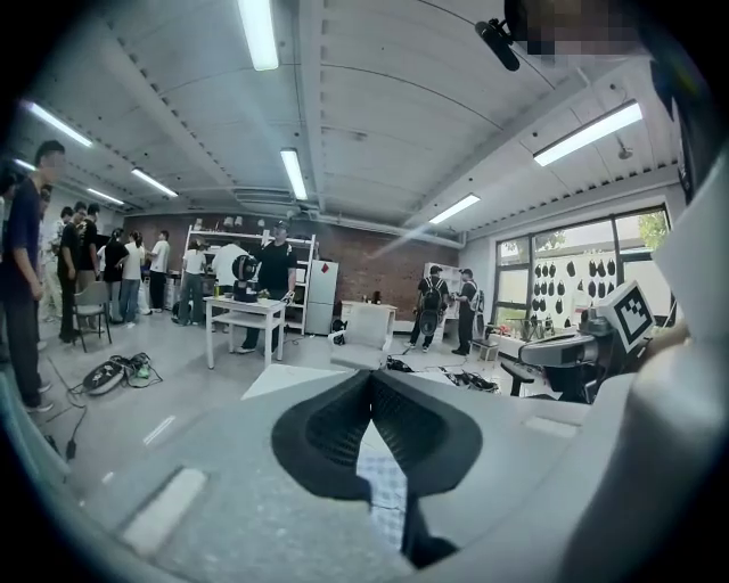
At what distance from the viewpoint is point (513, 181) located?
1.871 m

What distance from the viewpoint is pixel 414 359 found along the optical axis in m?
2.685

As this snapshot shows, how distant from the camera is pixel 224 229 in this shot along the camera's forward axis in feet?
9.797

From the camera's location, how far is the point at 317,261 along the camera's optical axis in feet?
10.862

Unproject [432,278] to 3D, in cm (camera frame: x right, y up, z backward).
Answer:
(121.5, 13.0, -315.2)

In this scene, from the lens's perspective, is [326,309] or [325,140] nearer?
[325,140]

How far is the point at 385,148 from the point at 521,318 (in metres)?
3.933

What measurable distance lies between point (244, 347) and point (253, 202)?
287.6 cm

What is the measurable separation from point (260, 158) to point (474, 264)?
199.11 inches

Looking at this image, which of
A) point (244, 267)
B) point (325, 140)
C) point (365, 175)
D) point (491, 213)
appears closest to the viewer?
point (244, 267)

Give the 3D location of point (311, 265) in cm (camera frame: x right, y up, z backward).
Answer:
(-111.8, 38.4, -328.9)

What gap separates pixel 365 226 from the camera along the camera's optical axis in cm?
379.9

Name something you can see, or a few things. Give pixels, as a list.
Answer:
- checked cloth [382, 484]

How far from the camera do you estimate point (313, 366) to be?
2.048m

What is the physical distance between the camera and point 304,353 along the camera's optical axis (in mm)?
2398

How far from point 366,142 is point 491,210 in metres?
2.684

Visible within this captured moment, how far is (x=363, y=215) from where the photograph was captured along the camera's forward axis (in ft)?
13.219

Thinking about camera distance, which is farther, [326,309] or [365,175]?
[326,309]
